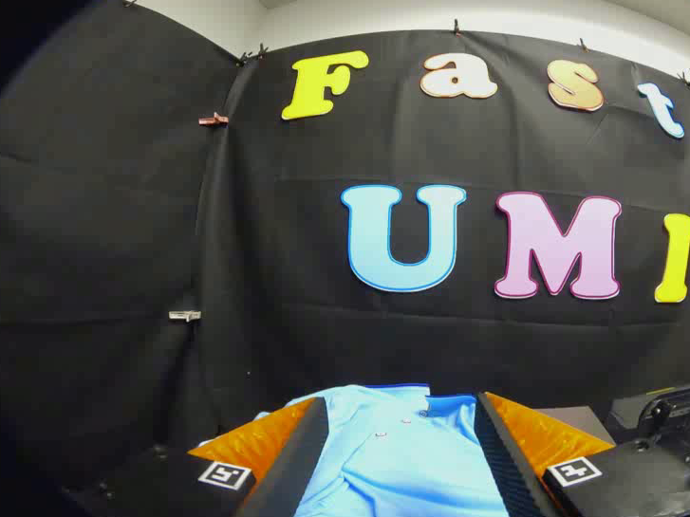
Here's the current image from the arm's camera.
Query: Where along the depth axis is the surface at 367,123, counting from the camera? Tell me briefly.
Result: Looks like 0.827m.
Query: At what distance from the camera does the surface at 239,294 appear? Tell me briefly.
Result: It's about 0.973m away.
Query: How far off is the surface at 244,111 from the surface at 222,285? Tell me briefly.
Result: ~0.748m
